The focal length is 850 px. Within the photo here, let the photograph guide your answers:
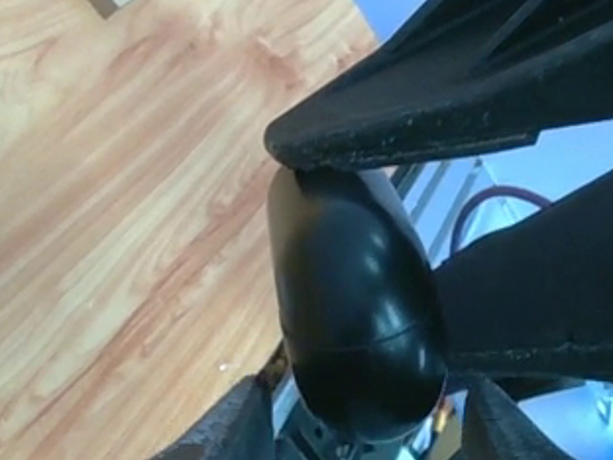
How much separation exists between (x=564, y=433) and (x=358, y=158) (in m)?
0.620

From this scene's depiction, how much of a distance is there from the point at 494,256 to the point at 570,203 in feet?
0.071

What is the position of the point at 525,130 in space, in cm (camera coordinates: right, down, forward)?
(3.3, -1.5, 12.6)

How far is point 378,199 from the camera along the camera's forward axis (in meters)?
0.136

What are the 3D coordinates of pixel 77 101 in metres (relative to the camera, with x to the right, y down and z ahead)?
(-0.106, -0.060, 0.415)

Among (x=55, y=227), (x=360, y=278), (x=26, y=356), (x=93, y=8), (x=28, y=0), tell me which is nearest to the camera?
(x=360, y=278)

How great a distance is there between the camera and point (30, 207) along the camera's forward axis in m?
0.370

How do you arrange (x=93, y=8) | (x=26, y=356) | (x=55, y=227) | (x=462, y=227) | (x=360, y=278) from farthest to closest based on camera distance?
(x=462, y=227) → (x=93, y=8) → (x=55, y=227) → (x=26, y=356) → (x=360, y=278)

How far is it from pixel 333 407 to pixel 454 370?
0.040 meters

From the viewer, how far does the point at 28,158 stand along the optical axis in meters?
0.379

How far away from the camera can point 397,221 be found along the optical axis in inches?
5.25

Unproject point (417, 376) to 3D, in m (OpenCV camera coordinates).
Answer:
(0.016, 0.022, 0.123)

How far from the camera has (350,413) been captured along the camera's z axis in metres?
0.123

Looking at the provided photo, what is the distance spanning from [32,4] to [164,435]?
210 millimetres

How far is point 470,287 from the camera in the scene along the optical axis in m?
0.169

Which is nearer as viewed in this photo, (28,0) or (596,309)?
(596,309)

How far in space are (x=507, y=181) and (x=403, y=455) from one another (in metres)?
0.333

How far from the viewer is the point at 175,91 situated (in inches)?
18.61

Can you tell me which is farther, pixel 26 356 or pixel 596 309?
pixel 26 356

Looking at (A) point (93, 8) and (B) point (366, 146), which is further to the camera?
(A) point (93, 8)

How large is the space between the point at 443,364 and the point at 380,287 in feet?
0.061

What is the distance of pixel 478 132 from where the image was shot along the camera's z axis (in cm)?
12.9

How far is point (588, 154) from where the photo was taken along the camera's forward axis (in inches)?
28.39
